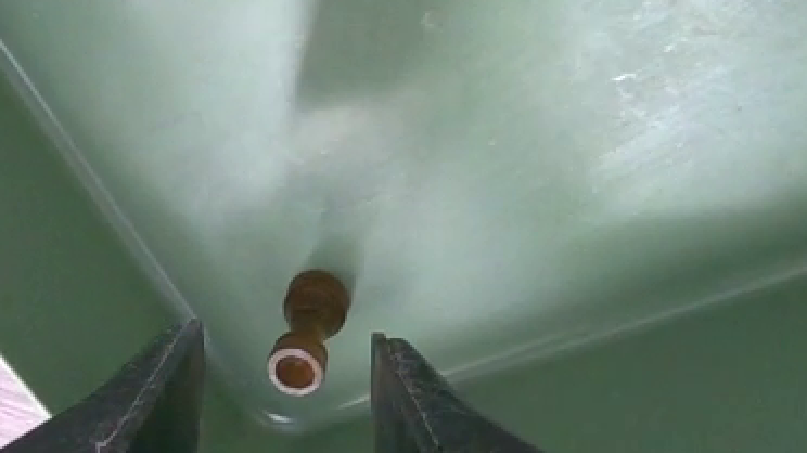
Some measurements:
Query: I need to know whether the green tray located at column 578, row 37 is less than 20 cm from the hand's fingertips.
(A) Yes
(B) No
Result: A
